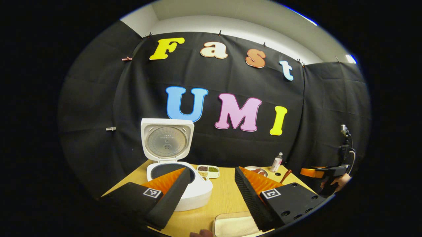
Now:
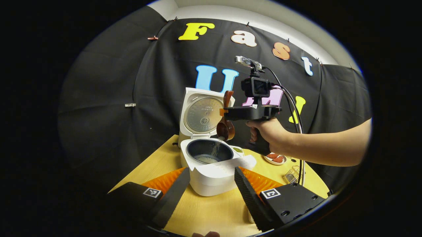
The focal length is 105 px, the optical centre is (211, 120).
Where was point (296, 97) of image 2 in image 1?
[276, 107]
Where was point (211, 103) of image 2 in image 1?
[168, 131]
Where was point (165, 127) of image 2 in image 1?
hidden
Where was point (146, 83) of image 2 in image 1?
[123, 107]
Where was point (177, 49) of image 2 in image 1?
[148, 71]
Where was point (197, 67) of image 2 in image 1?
[167, 89]
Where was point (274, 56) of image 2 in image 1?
[247, 66]
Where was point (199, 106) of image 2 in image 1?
[158, 135]
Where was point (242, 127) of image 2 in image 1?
[217, 145]
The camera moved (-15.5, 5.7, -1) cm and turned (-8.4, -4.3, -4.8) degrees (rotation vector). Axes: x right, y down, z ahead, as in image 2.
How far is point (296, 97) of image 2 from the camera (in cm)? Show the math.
In image 1: (276, 107)
Lens distortion: too large to triangulate
Depth: about 69.5 cm
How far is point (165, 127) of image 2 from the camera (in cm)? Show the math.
In image 1: hidden, so can't triangulate
Depth: about 85.1 cm
